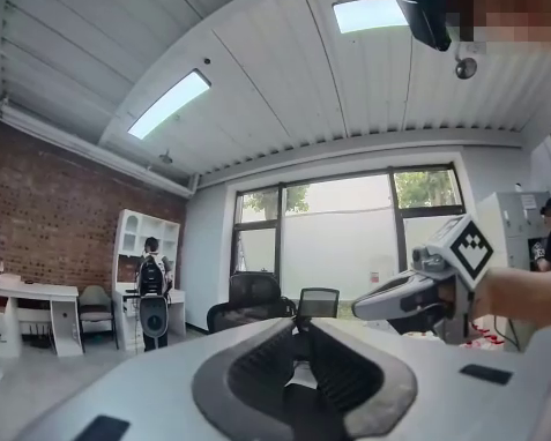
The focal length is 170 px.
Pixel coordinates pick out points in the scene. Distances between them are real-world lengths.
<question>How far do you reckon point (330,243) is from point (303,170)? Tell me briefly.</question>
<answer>Straight-line distance, point (330,243) to point (303,170): 1.163 metres.</answer>
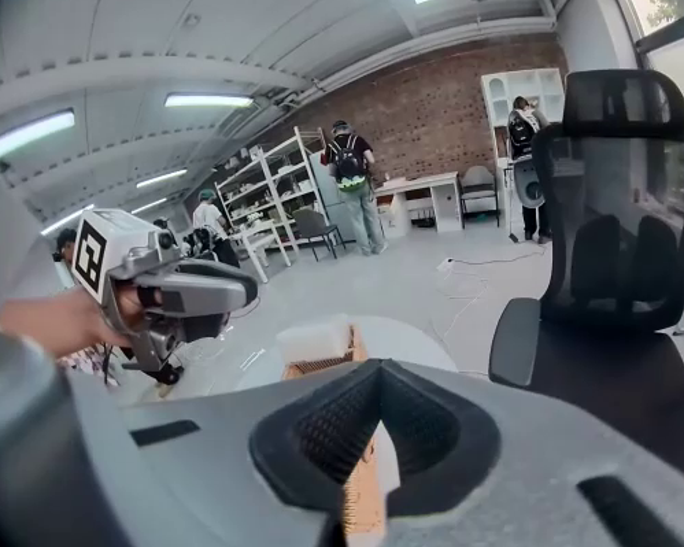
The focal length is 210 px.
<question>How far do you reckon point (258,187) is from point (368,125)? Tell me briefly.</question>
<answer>Straight-line distance, point (258,187) to point (368,125): 2.520 metres.</answer>
